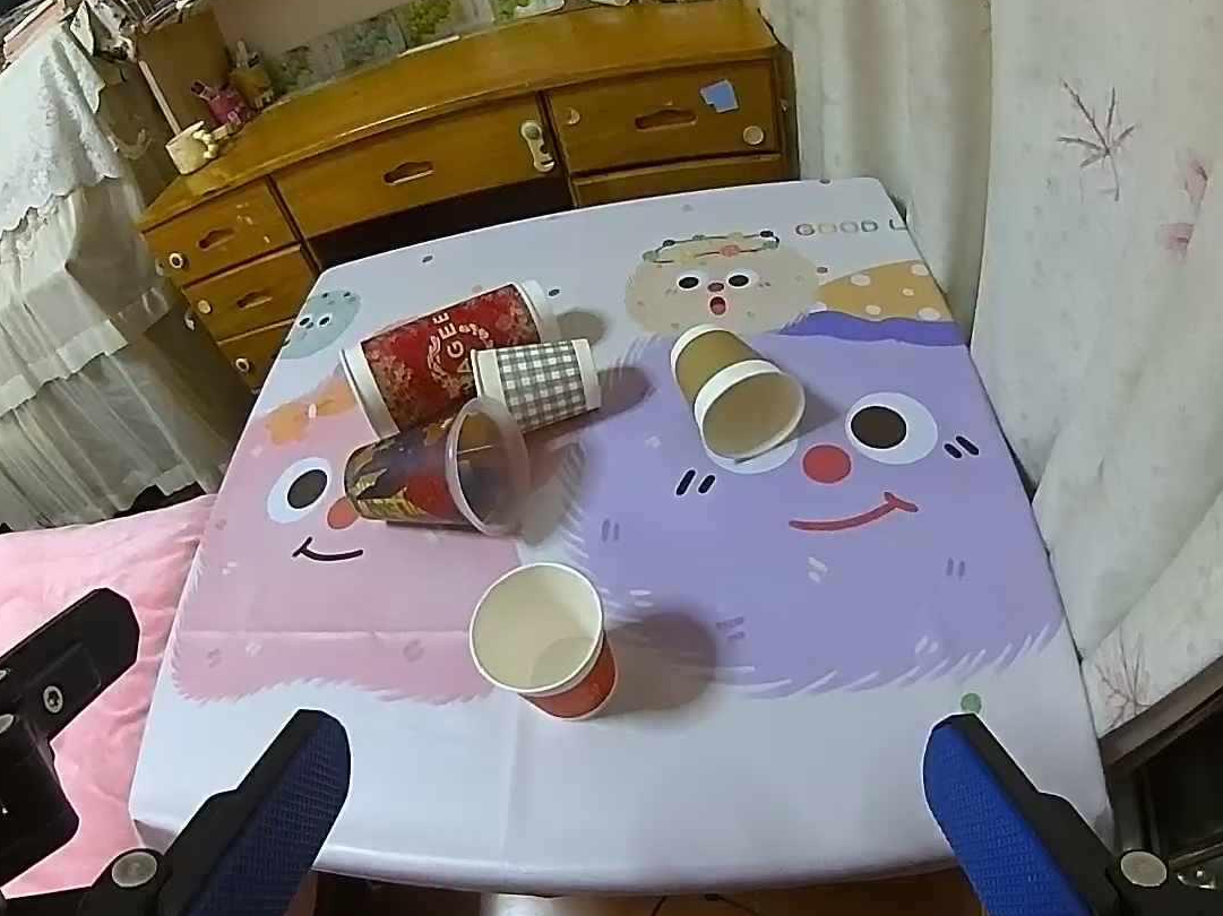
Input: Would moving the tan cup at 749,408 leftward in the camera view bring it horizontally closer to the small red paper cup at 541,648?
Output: Yes.
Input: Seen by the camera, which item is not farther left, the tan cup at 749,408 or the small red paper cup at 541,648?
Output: The tan cup.
